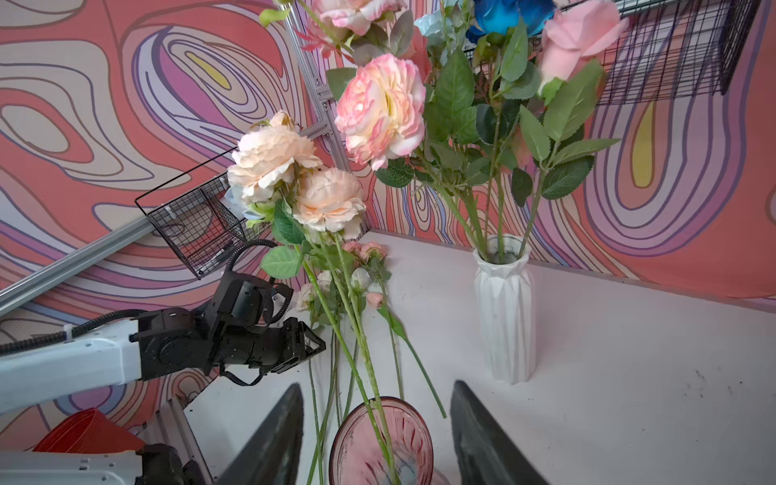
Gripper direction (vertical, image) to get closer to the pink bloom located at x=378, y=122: up.
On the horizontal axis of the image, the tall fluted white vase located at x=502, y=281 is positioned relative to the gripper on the right.
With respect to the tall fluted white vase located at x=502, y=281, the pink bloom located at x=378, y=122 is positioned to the left in the frame.
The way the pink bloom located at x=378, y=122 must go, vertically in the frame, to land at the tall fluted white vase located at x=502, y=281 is down.
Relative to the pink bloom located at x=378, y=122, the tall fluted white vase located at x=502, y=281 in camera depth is farther.
